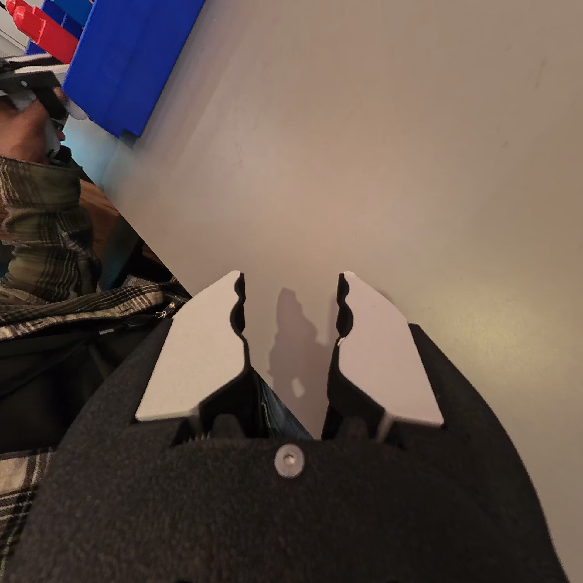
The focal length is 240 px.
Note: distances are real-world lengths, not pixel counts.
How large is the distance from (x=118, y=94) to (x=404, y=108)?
38.8 centimetres

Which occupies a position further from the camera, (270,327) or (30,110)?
(30,110)

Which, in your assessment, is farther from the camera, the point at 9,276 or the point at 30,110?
the point at 9,276

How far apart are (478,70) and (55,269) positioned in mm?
565

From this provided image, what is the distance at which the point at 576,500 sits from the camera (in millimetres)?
140

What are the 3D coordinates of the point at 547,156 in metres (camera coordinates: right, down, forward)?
(0.171, -0.090, 0.163)

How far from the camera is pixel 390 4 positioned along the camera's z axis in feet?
0.741

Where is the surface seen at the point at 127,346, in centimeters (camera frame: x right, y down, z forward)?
(-20.4, 6.9, 30.5)

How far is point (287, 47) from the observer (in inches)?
10.93

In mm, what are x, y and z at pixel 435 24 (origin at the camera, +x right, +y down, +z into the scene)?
(121, -225, 206)

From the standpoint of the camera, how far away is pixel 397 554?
3.8cm

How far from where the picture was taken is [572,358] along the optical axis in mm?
147

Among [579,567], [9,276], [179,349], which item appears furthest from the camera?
[9,276]

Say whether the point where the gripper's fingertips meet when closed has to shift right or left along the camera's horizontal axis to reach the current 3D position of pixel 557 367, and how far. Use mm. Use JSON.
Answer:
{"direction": "right", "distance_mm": 163}

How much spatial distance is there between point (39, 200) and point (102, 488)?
0.494m

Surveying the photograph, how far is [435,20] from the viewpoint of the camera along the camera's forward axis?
206mm

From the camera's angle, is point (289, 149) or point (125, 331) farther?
point (125, 331)

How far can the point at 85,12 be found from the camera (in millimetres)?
334

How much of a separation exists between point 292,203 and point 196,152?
0.589 feet

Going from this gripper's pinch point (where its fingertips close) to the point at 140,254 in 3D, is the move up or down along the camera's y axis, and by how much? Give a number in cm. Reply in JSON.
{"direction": "up", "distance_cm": 6.6}

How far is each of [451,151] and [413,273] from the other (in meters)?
0.098

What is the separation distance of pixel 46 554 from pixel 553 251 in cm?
24.8

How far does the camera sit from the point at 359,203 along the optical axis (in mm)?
219

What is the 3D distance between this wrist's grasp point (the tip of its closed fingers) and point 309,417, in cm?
14.3

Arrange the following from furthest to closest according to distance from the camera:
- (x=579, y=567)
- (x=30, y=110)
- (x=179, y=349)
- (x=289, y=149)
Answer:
(x=30, y=110), (x=289, y=149), (x=579, y=567), (x=179, y=349)

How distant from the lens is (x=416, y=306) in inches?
7.44

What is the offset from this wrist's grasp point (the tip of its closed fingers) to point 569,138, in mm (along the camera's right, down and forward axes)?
(181, -90, 15)
